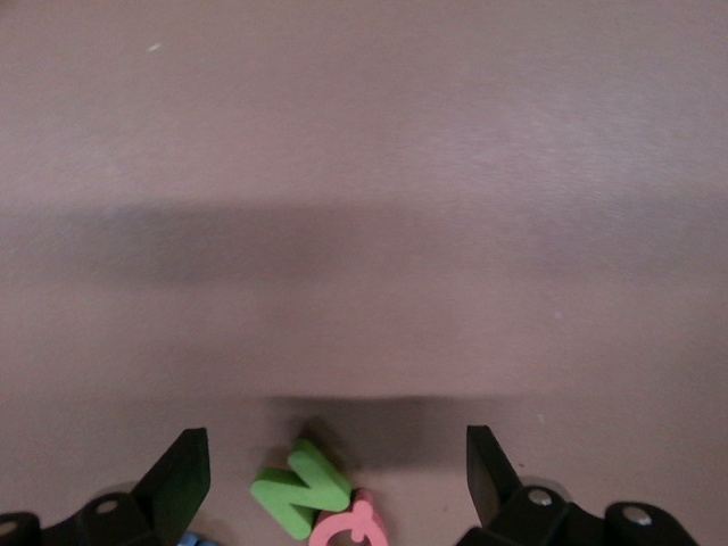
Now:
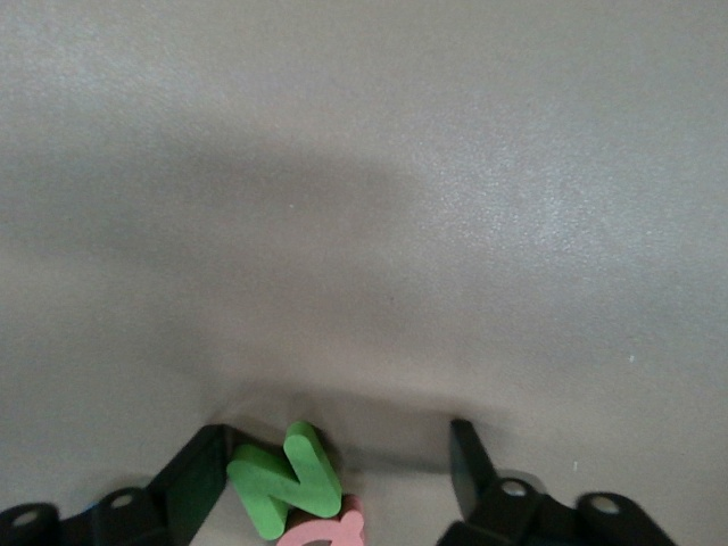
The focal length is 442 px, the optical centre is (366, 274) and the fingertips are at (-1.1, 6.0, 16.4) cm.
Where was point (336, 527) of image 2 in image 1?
[350, 517]
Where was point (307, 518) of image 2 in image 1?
[326, 515]
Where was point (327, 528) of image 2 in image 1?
[343, 520]
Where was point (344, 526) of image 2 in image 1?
[356, 515]
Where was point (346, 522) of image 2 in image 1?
[357, 512]
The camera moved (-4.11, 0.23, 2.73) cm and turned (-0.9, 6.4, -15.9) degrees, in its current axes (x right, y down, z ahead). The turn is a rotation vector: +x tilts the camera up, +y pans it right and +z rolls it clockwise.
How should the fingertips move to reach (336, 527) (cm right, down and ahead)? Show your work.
Same point in image 1: (350, 517)
Lens distortion: small
With the camera's turn undone = (350, 517) rotated by (0.9, -6.4, 15.9) degrees = (235, 492)
Disparity in x = 235 − 336 = -101 px
Pixels from centre = 235 − 366 = -131 px
Depth = (focal length × move right − pixels from centre × move ahead) / disparity = (442 × (-4.11) − (-131) × 2.73) / (-101) = (-1816.62 − (-357.63)) / (-101) = -1458.99 / (-101) = 14.4 cm
Right of the camera = (x − centre x) × depth / focal length = (336 − 366) × 14.4 / 442 = -1.0 cm
Down from the camera = (y − centre y) × depth / focal length = (527 − 274) × 14.4 / 442 = 8.2 cm
From the fingertips = (right, down, depth) − fingertips = (-1.0, 8.2, 14.4) − (-1.1, 6.0, 16.4) = (0.1, 2.2, -2.0) cm
Would closing now pinch that exact spot? no
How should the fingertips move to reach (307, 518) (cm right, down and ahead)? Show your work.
Same point in image 1: (326, 515)
Lens distortion: small
With the camera's turn undone = (326, 515) rotated by (0.9, -6.4, 15.9) degrees = (211, 485)
Disparity in x = 211 − 307 = -96 px
Pixels from centre = 211 − 366 = -155 px
Depth = (focal length × move right − pixels from centre × move ahead) / disparity = (442 × (-4.11) − (-155) × 2.73) / (-96) = (-1816.62 − (-423.15)) / (-96) = -1393.47 / (-96) = 14.5 cm
Right of the camera = (x − centre x) × depth / focal length = (307 − 366) × 14.5 / 442 = -1.9 cm
Down from the camera = (y − centre y) × depth / focal length = (518 − 274) × 14.5 / 442 = 8.0 cm
From the fingertips = (right, down, depth) − fingertips = (-1.9, 8.0, 14.5) − (-1.1, 6.0, 16.4) = (-0.8, 2.0, -1.9) cm
Would closing now pinch that exact spot? no
